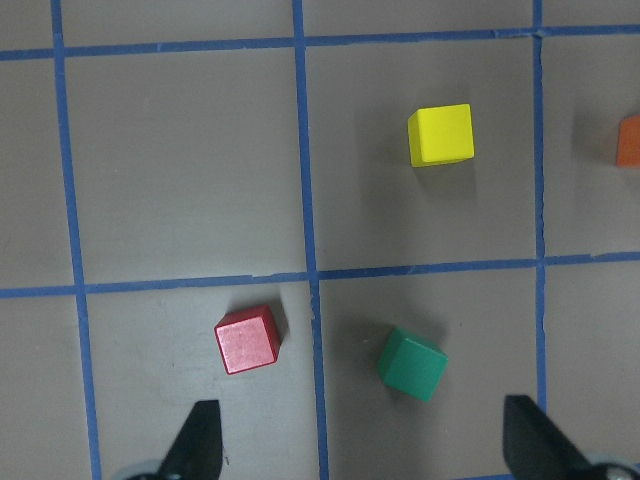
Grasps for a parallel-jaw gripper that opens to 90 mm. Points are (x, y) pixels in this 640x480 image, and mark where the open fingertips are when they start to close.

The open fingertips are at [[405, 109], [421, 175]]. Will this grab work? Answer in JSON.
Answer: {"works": true}

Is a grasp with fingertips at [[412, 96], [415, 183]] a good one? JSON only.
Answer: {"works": true}

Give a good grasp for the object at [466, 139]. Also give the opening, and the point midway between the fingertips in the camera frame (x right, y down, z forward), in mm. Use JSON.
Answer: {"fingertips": [[396, 120], [474, 158]], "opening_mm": 86, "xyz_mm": [111, -100, 456]}

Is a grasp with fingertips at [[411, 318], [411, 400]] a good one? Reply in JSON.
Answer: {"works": true}

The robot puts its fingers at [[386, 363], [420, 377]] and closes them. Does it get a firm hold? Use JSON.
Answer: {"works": false, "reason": "too_narrow"}

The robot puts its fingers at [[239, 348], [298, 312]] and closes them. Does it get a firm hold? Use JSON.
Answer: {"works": false, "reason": "finger_hits_object"}

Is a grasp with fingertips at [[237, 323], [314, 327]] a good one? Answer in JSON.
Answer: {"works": false, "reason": "finger_hits_object"}

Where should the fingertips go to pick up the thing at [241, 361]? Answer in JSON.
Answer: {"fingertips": [[214, 346], [284, 326]]}

